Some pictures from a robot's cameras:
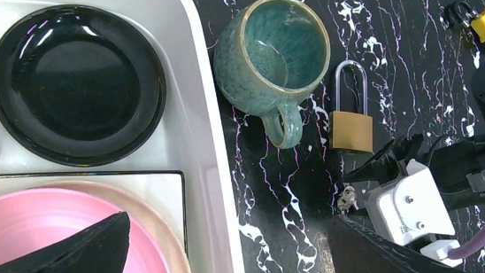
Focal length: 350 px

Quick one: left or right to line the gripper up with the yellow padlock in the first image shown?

Right

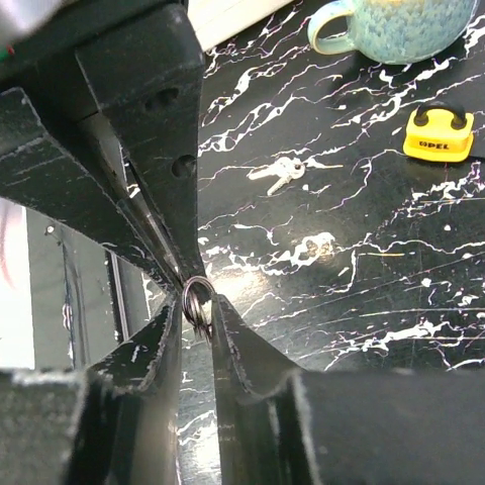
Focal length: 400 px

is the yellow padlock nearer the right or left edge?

Right

